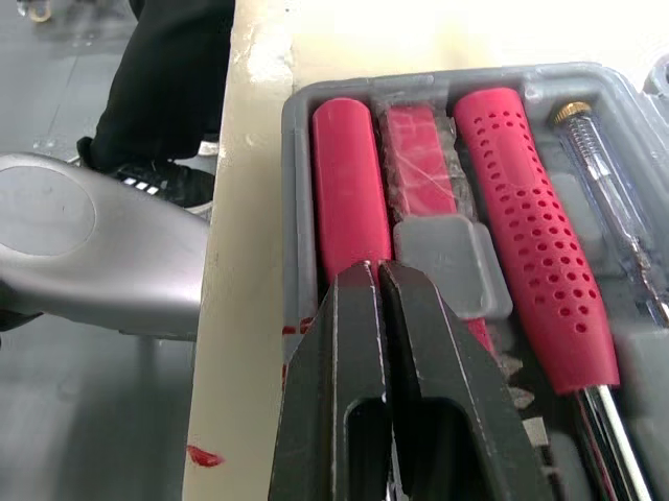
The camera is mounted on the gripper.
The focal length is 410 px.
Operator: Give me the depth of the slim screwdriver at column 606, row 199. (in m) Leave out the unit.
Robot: 0.115
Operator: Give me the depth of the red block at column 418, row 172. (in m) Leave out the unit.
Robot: 0.117
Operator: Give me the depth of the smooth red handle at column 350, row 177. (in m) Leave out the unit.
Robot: 0.113
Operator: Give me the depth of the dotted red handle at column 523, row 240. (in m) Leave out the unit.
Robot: 0.108
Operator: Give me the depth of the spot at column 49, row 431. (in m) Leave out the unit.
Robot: 0.777
